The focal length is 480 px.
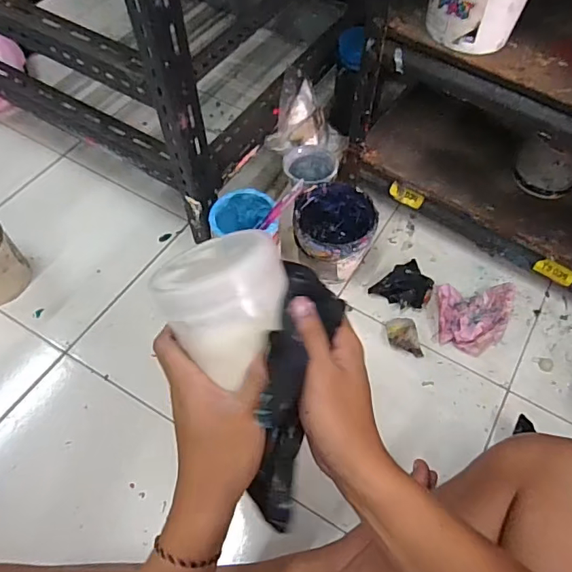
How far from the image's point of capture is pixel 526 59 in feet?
2.021

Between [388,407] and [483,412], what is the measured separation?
14.7 cm

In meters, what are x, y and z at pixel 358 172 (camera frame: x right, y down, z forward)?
(0.131, -0.201, 0.861)

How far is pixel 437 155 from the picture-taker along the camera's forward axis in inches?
35.29

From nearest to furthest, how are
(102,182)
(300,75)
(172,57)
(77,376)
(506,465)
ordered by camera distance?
(506,465) < (172,57) < (77,376) < (300,75) < (102,182)

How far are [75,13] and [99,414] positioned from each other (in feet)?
3.575

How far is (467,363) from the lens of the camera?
0.742 meters

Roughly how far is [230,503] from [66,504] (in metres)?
0.435

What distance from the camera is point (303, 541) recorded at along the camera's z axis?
0.616 m

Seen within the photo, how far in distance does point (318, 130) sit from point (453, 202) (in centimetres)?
28.1

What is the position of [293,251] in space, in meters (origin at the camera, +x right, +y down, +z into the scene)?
(0.014, -0.057, 0.830)

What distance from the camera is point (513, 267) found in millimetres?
821

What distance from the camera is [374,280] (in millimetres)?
822

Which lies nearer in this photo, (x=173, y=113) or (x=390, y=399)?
(x=173, y=113)

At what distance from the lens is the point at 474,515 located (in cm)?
46.3

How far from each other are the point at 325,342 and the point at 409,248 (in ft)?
1.907

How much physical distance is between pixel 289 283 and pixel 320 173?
22.16 inches

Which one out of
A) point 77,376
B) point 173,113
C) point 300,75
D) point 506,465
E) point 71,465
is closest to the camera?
point 506,465

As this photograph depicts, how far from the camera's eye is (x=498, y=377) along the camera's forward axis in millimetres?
727

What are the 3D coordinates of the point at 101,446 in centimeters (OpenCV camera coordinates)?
(-25.1, 22.1, 67.3)

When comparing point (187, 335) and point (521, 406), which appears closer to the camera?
point (187, 335)

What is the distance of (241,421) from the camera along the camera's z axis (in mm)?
305

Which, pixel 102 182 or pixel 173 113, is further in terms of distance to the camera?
pixel 102 182
